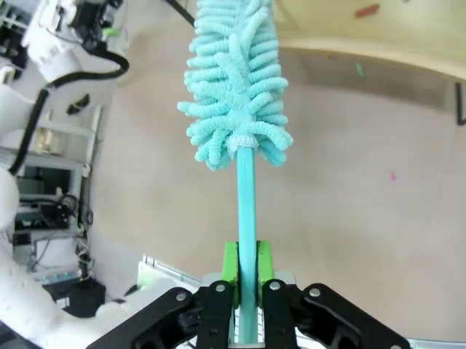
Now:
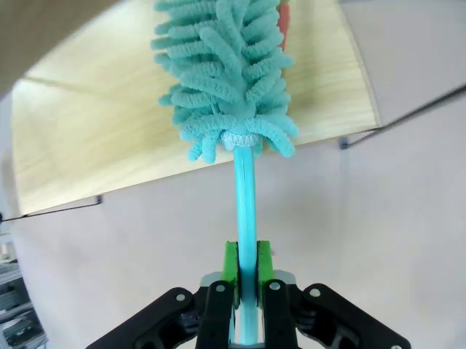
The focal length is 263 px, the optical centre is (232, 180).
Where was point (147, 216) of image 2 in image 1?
[301, 113]
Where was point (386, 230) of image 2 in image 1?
out of view
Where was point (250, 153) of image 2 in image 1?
moved
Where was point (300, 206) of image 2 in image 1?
[424, 150]
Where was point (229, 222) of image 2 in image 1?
[371, 141]
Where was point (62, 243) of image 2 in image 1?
[185, 115]
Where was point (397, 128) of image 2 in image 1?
out of view
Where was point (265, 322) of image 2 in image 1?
on the gripper
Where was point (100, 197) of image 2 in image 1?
hidden
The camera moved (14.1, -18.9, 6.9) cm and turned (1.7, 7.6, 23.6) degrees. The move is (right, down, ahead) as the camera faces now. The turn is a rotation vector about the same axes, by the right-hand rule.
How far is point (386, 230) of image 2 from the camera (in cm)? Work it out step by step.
Same point in image 1: out of view, so can't triangulate
Depth ≈ 30.3 cm
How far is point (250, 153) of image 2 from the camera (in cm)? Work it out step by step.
Same point in image 1: it moved, so can't triangulate
Depth ≈ 13.0 cm
